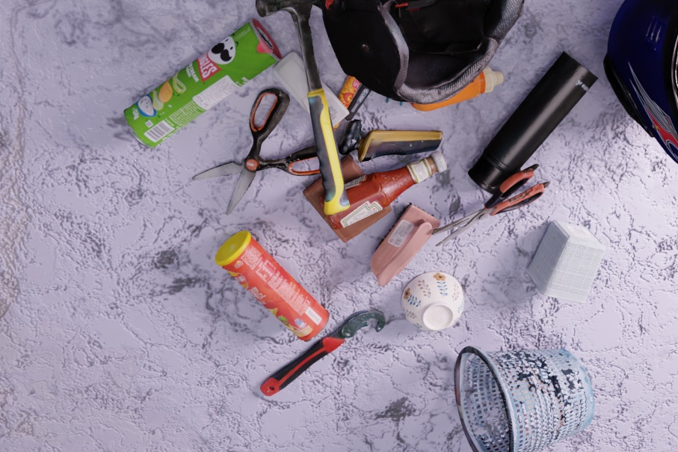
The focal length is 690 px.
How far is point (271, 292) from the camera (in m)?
1.113
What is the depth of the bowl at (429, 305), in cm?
121.4
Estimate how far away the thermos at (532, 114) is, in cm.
109.3
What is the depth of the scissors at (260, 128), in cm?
106.4
